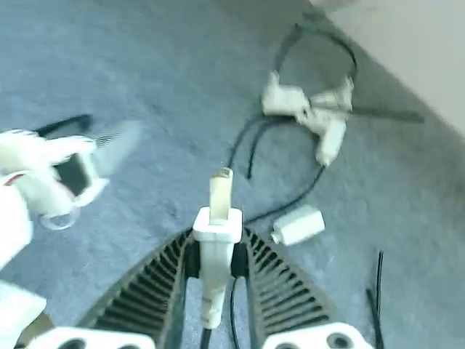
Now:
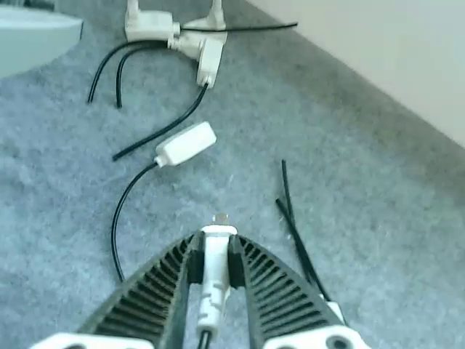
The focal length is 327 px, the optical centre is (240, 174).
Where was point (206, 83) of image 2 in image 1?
[324, 165]
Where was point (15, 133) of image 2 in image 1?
[172, 194]
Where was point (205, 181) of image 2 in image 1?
[308, 258]
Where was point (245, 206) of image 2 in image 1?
[338, 289]
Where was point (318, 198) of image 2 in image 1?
[407, 292]
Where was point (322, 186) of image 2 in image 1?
[414, 281]
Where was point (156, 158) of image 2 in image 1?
[272, 235]
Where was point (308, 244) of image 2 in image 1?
[386, 337]
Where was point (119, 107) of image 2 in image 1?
[249, 178]
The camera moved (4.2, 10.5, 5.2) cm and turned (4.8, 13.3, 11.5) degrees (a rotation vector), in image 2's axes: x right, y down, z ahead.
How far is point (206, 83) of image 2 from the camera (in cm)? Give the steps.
Same point in image 1: (324, 165)
Lens distortion: small
With the camera's turn undone = (324, 165) rotated by (-4.8, -13.3, -11.5) degrees = (246, 184)
Disparity in y = 184 - 83 = 101 px
Pixels from centre = 184 - 174 = 10 px
Depth = (focal length * move down - pixels from centre * move ahead) / disparity = (327 * 10.5 - 10 * 5.2) / 101 = (3433.5 - 52) / 101 = 3381.5 / 101 = 33.5 cm
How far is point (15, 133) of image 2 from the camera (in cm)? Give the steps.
Same point in image 1: (172, 194)
Lens distortion: small
With the camera's turn undone = (172, 194) rotated by (-4.8, -13.3, -11.5) degrees = (95, 247)
Disparity in y = 247 - 133 = 114 px
Pixels from centre = 247 - 174 = 73 px
Depth = (focal length * move down - pixels from centre * move ahead) / disparity = (327 * 10.5 - 73 * 5.2) / 114 = (3433.5 - 379.6) / 114 = 3053.9 / 114 = 26.8 cm
